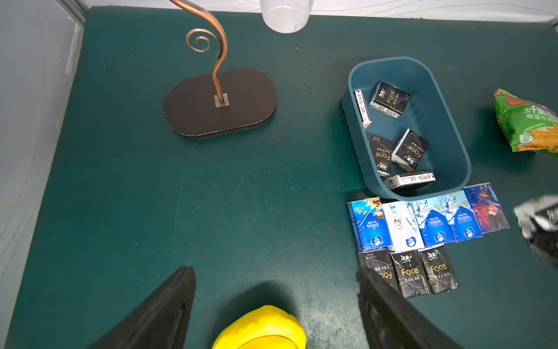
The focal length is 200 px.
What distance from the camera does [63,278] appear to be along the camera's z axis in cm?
30.6

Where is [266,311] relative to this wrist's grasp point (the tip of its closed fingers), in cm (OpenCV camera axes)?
(-1.4, 13.2, 17.3)

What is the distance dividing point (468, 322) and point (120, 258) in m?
0.571

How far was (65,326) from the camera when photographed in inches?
11.47

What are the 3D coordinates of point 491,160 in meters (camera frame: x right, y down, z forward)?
(0.423, -0.017, 0.382)

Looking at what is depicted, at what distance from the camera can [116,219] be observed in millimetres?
330

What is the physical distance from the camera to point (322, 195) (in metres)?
0.352

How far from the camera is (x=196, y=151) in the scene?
36.4 centimetres

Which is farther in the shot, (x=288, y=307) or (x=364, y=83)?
(x=364, y=83)

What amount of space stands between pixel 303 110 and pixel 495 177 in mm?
386

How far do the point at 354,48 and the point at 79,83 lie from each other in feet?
1.891

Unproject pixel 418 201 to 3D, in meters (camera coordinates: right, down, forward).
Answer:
(0.240, 0.051, 0.330)

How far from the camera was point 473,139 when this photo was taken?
1.282ft

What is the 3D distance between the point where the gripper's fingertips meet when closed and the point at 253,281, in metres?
0.252

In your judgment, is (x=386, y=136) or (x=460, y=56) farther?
(x=460, y=56)

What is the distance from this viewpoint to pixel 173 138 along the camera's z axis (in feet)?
1.207

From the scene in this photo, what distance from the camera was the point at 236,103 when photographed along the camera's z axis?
0.374 m

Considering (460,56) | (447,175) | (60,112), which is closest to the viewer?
(447,175)

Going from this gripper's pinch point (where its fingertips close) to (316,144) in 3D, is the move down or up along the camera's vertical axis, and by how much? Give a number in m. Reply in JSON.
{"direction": "up", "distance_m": 0.095}

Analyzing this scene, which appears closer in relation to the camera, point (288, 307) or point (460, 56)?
point (288, 307)

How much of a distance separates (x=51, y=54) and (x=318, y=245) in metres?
0.624

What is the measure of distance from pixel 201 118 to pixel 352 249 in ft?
1.138

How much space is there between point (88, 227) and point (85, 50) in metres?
0.344

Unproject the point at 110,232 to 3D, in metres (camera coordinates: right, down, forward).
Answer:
(-0.275, 0.098, 0.325)

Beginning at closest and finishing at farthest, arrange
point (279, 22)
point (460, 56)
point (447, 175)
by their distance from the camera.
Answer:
point (279, 22), point (447, 175), point (460, 56)

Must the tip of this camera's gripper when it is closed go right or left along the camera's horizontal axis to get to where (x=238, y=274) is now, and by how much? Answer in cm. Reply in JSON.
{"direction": "left", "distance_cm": 6.1}

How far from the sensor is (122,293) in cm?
30.4
